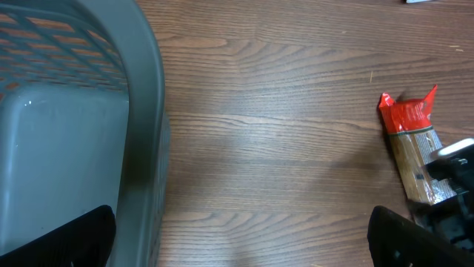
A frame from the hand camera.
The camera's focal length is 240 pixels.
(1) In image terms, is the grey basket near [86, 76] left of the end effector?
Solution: Yes.
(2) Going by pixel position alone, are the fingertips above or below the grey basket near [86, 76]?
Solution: Below.
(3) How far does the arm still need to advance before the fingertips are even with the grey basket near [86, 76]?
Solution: About 21.7 cm.
